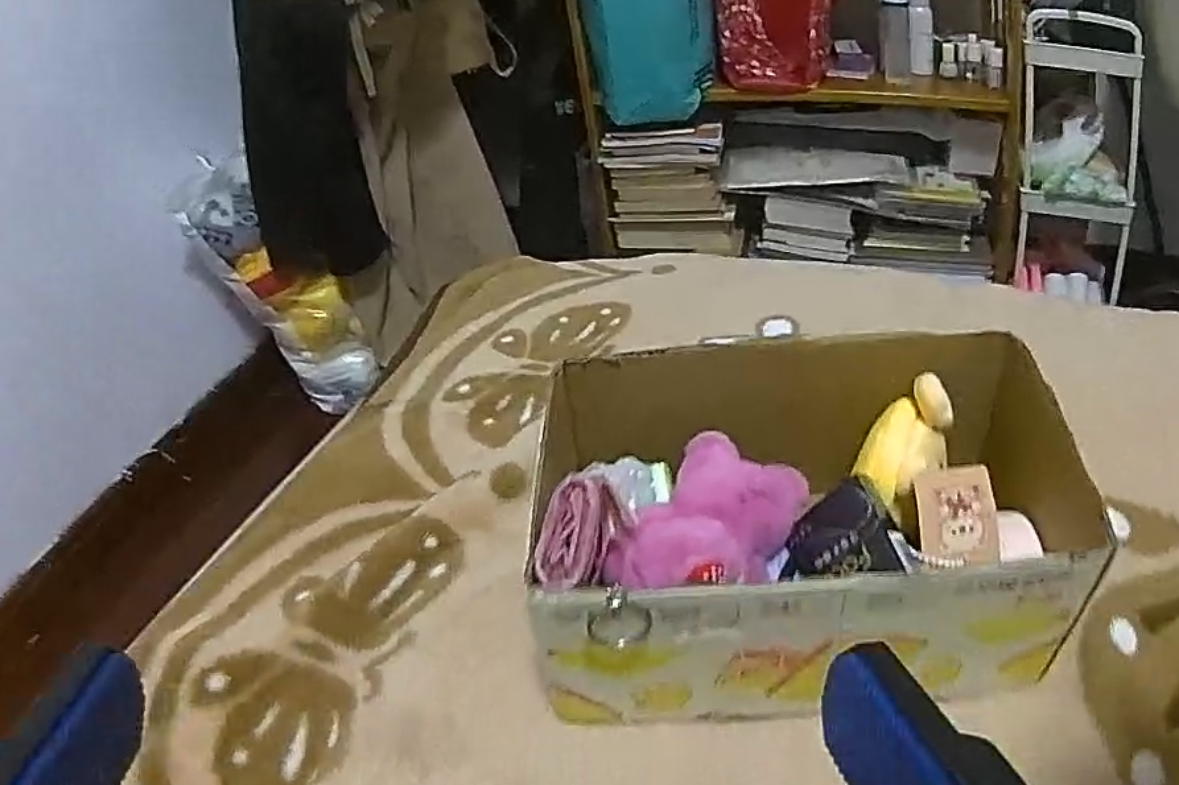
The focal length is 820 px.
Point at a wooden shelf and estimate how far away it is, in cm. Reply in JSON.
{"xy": [798, 85], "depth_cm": 109.5}
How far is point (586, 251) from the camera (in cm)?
139.3
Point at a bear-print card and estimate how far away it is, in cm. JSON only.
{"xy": [959, 507], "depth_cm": 31.8}
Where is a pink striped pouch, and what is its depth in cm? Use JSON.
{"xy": [573, 523], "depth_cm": 30.0}
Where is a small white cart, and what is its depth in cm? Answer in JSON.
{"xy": [1079, 148], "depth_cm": 94.9}
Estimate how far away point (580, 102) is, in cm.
127.5
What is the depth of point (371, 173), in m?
1.225
